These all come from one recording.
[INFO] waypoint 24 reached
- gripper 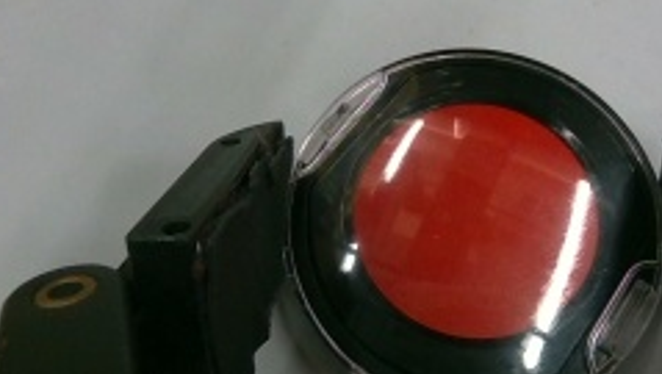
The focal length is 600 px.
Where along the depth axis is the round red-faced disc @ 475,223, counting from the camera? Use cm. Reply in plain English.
The range from the camera to the round red-faced disc @ 475,223 is 9.6 cm.

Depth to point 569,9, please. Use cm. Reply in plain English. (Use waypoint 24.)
Point 569,9 has a depth from the camera of 11.6 cm.

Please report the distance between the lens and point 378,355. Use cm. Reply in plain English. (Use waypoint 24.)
Point 378,355 has a depth from the camera of 9.3 cm.

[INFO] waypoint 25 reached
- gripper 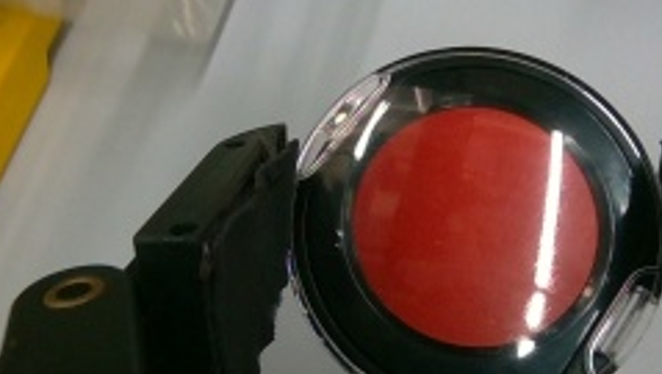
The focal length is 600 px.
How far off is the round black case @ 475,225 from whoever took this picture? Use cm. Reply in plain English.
The estimated depth of the round black case @ 475,225 from the camera is 8.2 cm.

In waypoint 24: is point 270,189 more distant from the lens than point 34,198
no

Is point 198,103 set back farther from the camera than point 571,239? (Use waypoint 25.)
yes

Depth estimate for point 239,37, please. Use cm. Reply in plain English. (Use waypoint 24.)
Point 239,37 sits 12.4 cm from the camera.

